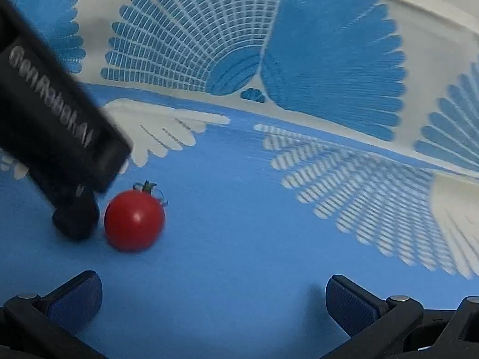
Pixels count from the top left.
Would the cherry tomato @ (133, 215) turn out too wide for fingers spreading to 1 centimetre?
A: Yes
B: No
A
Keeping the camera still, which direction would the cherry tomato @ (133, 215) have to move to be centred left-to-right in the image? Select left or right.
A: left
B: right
B
